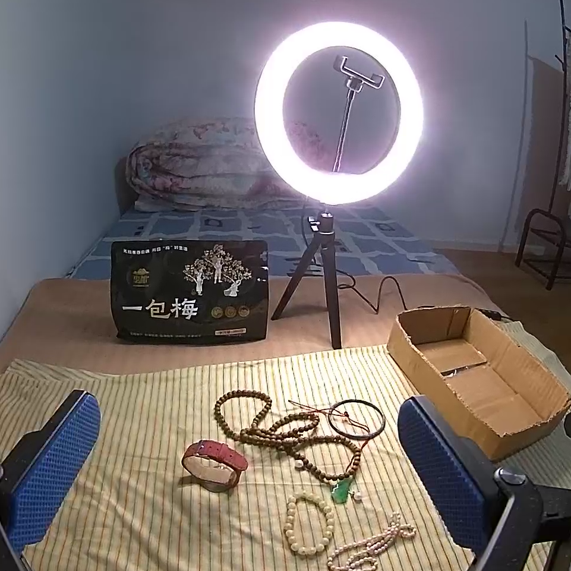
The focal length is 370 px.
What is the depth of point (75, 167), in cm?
82.8
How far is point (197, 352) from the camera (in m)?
0.53
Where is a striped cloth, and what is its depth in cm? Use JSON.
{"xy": [144, 557], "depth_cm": 24.8}
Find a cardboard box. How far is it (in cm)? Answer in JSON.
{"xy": [487, 385], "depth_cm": 43.3}
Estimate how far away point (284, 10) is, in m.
1.28
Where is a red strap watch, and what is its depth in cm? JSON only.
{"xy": [210, 463], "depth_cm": 32.3}
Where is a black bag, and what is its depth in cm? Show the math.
Position in the image: (173, 291)
Edges: (110, 292), (268, 292)
Span in the image = 268 − 110 = 158 px
Real span ≈ 23.1 cm
Depth = focal length × real span ÷ span in the image = 370 × 23.1 ÷ 158 = 54.1 cm
